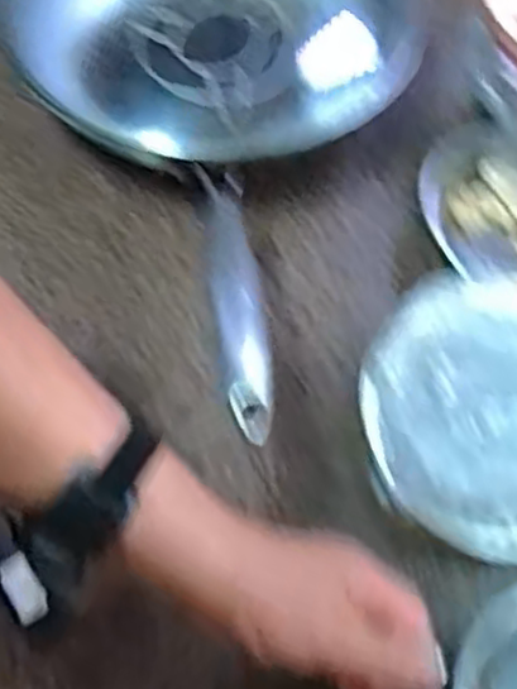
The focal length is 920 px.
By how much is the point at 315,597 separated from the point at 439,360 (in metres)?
0.165

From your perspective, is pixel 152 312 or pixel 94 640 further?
pixel 152 312

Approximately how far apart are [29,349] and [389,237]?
0.345 m

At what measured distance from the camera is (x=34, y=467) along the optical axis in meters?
0.453

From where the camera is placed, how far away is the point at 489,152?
726 millimetres

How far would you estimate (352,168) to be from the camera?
73.3 cm

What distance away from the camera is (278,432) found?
0.658 meters

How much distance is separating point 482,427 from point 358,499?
5.24 inches

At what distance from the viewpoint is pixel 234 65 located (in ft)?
2.442

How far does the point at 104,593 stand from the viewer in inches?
23.47

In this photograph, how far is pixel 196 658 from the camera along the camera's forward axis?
1.944ft

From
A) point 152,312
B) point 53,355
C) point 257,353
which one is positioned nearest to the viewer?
point 53,355

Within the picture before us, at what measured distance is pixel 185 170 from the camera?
646 millimetres

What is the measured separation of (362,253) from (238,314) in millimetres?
188

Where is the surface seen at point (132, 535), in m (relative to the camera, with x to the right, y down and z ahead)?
(-0.059, 0.087, 0.465)

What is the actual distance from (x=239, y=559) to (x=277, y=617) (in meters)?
0.031

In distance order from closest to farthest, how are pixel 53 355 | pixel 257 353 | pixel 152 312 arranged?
pixel 53 355 → pixel 257 353 → pixel 152 312

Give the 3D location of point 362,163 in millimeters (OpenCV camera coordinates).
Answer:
(85, -147, 734)

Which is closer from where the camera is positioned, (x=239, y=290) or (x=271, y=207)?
(x=239, y=290)

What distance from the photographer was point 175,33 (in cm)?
75.1

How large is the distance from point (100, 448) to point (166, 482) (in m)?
0.037

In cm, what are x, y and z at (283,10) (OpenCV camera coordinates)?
(2.2, -29.3, 77.3)

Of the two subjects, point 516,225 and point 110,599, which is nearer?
point 110,599
